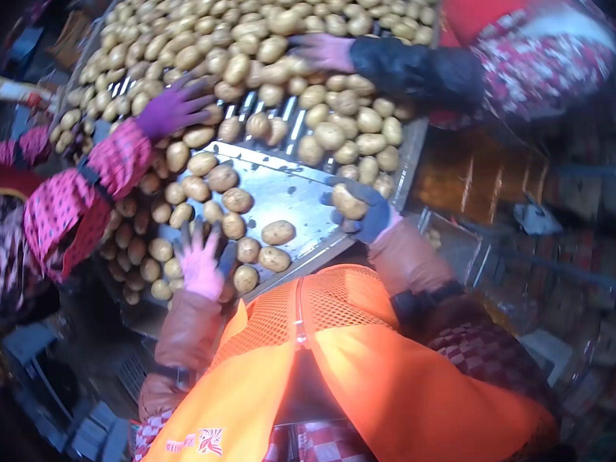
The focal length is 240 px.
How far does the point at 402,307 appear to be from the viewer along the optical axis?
0.332m

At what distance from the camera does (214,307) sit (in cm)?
40.7

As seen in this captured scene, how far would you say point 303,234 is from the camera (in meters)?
0.550

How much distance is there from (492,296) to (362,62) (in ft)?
5.502

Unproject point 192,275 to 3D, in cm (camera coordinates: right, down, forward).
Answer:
(-23.2, 8.9, 44.4)

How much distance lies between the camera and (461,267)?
2.347 ft

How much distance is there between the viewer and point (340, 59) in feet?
1.230

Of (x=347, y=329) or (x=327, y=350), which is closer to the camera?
(x=327, y=350)

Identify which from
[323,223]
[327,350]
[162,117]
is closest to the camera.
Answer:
[327,350]

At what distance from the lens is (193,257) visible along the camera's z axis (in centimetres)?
45.5

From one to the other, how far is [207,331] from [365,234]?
32.7 cm

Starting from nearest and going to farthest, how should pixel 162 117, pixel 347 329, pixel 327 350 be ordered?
pixel 327 350 → pixel 347 329 → pixel 162 117

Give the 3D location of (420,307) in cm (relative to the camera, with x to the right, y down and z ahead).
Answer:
(17.0, 11.9, 33.2)

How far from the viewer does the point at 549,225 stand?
3.395ft

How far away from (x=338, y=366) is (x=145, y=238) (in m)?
0.538

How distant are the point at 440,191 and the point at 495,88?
0.758m

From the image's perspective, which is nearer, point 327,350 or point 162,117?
point 327,350

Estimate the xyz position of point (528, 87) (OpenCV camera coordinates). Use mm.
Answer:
(349, -232, 213)

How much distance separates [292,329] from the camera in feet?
0.808

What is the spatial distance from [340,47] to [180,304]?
0.563 meters

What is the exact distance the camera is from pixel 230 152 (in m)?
0.494

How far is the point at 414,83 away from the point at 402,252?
0.977ft

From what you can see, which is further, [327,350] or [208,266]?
[208,266]
